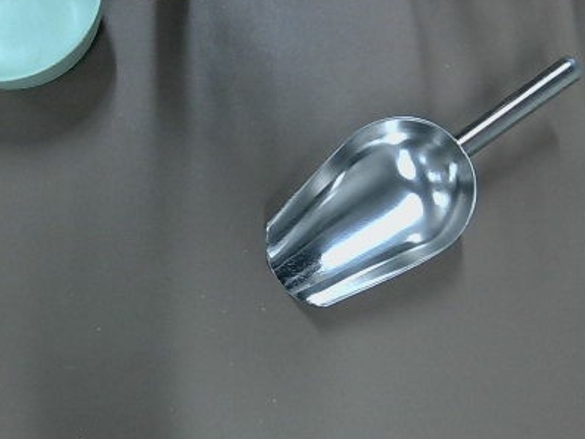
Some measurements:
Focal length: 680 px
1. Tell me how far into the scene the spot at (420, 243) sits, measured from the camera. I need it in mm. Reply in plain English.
The camera sees the spot at (420, 243) at a depth of 461 mm.
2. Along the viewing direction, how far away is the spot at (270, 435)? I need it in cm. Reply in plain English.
The distance between the lens and the spot at (270, 435) is 45.4 cm.
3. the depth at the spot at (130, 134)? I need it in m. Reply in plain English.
The depth of the spot at (130, 134) is 0.495 m.
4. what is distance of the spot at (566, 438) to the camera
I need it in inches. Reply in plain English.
In this image, the depth of the spot at (566, 438) is roughly 18.2 in.
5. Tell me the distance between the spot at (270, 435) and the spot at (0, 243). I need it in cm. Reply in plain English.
A straight line from the spot at (270, 435) to the spot at (0, 243) would be 23.2 cm long.
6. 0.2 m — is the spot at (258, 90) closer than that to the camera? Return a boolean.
False
